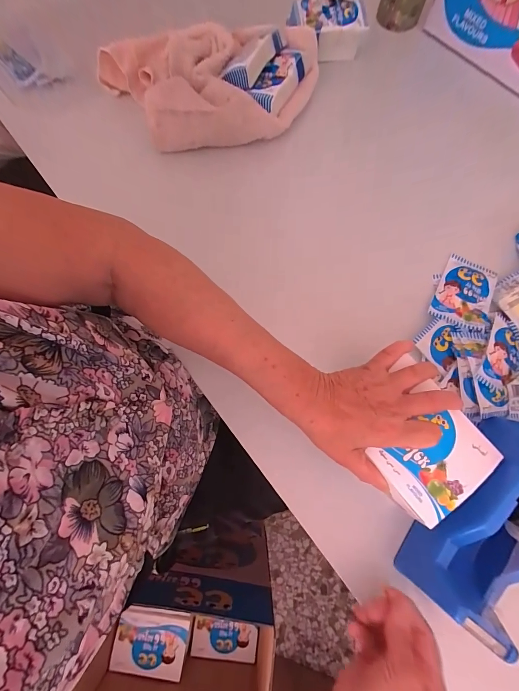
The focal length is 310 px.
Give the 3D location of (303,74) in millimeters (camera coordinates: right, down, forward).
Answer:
(62, -381, 441)

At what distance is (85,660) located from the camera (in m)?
0.211

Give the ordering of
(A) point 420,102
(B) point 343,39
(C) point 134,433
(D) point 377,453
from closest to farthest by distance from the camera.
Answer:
(C) point 134,433 < (D) point 377,453 < (B) point 343,39 < (A) point 420,102

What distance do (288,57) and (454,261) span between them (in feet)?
1.165

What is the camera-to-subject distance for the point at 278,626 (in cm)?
87.7

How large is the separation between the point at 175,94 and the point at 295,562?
110.5 cm

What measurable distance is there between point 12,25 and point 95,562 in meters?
0.626

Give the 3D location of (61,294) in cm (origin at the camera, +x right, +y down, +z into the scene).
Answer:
(-15.0, -3.8, 23.3)

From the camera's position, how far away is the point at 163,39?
42.1 centimetres

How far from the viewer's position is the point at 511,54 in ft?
1.489

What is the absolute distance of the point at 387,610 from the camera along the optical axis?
0.284 metres

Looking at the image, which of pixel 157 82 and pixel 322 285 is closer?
pixel 157 82

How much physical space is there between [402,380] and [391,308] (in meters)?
0.442

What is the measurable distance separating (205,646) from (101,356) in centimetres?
77.7

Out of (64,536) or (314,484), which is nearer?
(64,536)

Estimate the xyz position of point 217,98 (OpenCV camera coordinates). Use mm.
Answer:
(-53, -311, 394)

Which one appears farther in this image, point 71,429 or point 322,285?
point 322,285

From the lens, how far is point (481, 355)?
0.361 metres

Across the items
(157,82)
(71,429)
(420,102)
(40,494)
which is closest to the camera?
(40,494)

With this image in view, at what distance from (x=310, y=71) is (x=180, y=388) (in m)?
0.462

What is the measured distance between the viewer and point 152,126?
0.417 m

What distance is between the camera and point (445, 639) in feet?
1.431

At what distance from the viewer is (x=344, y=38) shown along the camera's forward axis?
44.9 centimetres
